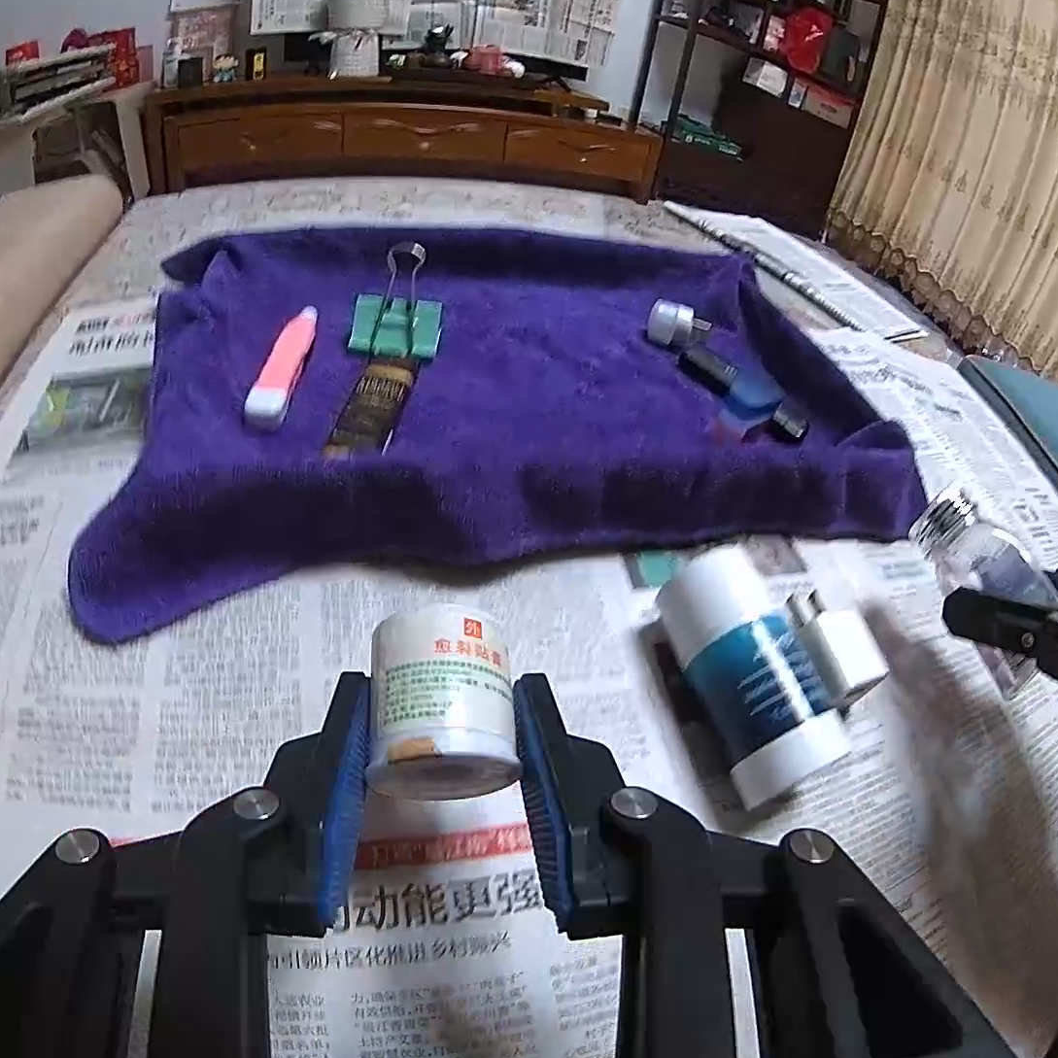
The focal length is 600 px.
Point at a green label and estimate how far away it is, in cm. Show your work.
Pixel: (442, 700)
Opposite edges: (371, 702), (512, 702)
Apparent size = 512 - 371 = 141 px
Actual size ≈ 2.5 cm
Distance from the camera = focal length × actual size / apparent size = 600 × 2.5 / 141 = 10.6 cm
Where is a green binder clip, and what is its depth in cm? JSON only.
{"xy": [396, 322], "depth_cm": 26.9}
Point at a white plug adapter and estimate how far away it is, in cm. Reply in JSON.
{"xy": [834, 647], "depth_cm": 16.4}
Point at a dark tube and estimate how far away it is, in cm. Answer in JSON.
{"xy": [371, 404], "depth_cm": 23.2}
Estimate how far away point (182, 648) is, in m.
0.171
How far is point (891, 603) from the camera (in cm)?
21.0
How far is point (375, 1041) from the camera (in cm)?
10.5
